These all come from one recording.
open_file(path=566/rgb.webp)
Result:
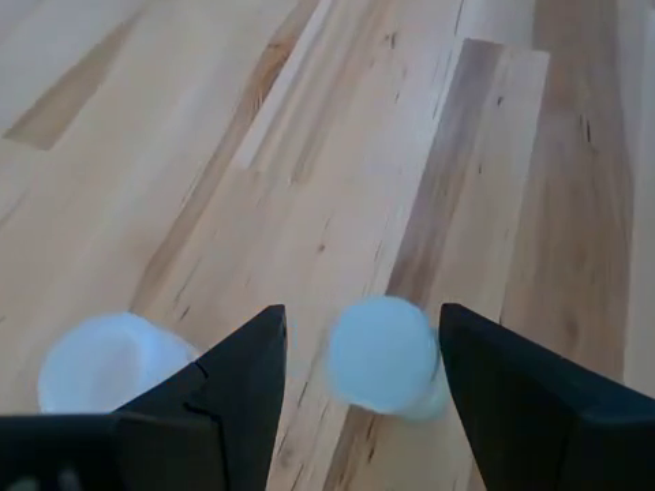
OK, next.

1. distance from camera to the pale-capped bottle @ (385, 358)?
4.2 inches
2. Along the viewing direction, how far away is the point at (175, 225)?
7.8 inches
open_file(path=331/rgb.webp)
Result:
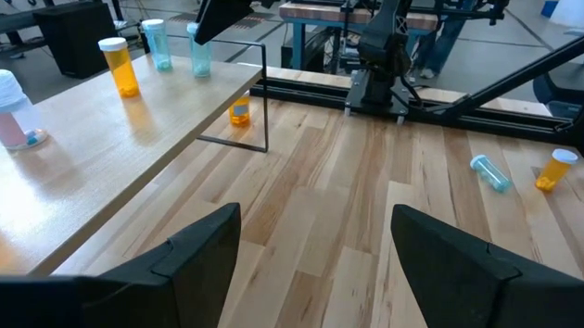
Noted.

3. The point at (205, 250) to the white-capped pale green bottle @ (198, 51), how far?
14.6 inches
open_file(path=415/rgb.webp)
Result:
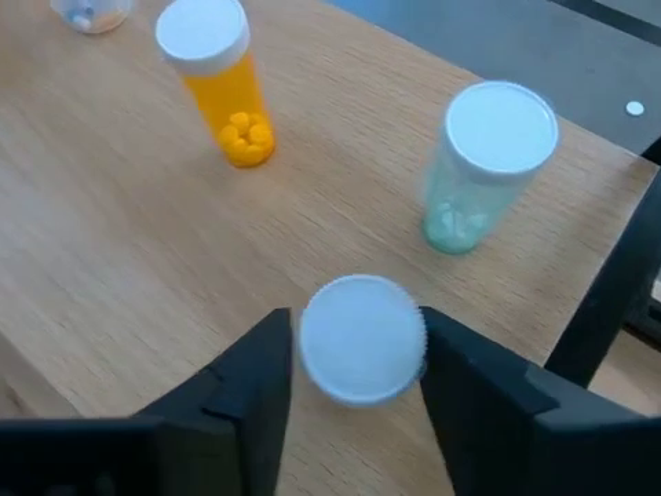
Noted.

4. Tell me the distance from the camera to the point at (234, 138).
6.4 inches
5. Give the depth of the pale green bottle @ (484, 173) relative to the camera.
4.1 inches
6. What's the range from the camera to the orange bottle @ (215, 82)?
5.2 inches
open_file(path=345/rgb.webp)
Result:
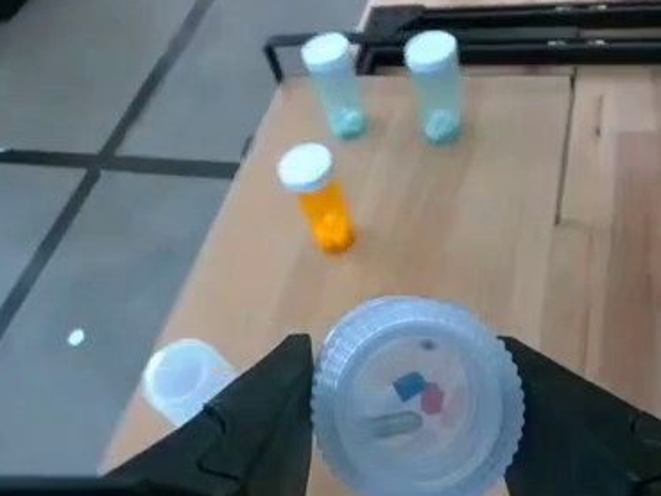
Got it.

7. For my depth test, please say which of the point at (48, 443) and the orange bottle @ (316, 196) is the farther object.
the point at (48, 443)
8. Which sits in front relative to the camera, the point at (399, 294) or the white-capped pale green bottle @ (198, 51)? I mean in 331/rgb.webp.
the point at (399, 294)
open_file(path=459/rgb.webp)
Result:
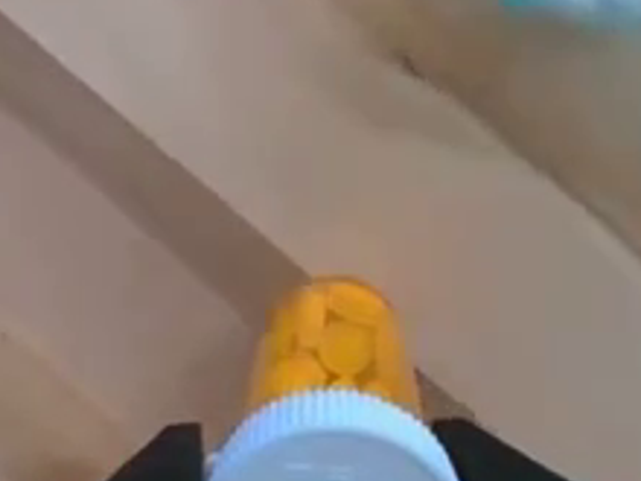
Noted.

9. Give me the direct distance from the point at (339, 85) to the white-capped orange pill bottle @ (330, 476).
3.1 inches
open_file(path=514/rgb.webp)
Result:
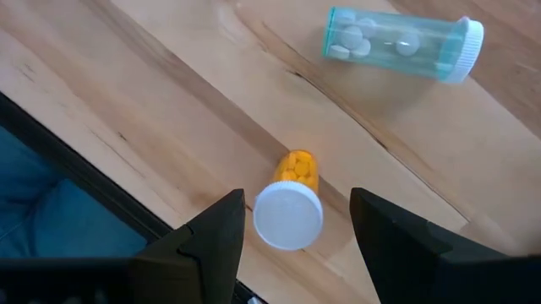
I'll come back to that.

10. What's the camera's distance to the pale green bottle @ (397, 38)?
5.0 inches
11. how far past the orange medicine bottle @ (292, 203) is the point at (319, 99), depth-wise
1.9 inches
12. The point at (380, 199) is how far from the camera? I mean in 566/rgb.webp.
7.7 inches
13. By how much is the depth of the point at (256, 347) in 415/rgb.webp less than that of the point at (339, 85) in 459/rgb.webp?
2.6 inches
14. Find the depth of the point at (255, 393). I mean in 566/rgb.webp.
2.9 inches
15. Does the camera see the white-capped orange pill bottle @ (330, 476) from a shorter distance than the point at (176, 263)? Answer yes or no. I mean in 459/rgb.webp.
yes
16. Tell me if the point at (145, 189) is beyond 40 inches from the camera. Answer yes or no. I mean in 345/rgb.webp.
yes
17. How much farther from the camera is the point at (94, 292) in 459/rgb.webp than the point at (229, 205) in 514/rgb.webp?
2.8 inches
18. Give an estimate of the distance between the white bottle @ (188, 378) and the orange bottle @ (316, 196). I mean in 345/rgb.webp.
4.2 inches
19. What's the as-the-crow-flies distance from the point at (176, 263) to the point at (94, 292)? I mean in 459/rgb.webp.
0.6 inches
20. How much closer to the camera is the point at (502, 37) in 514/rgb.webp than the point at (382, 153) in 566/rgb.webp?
3.1 inches
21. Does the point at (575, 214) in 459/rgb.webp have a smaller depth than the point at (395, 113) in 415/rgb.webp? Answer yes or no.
yes
